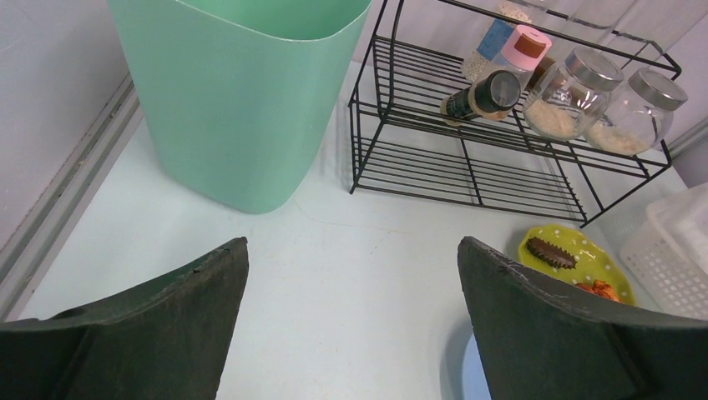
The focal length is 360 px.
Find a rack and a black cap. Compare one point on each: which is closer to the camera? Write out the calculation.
Rack: at (451, 175), depth: about 60.7 cm
Black cap: at (498, 91), depth: about 35.8 cm
Compare the depths: 35.8 < 60.7
Answer: black cap
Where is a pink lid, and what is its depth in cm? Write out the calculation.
Position in the image: (527, 46)
Opposite edges: (509, 37), (542, 58)
Span in pixels = sqrt((542 - 509)^2 + (58 - 37)^2) = 39 px
Actual span: about 4.6 cm
Depth = focal length * actual span / span in pixels = 360 * 4.6 / 39 = 42.5 cm
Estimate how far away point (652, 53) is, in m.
0.512
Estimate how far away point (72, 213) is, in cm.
41.2
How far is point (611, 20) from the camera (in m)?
0.520
